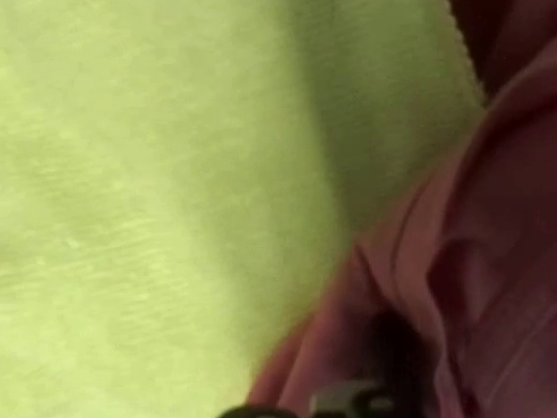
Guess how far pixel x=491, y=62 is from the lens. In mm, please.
174 mm

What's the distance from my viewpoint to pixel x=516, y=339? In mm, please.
139 mm

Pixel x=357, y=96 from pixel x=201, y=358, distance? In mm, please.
72 mm

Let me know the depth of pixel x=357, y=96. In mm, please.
173 mm

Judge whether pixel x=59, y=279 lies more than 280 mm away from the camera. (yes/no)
no

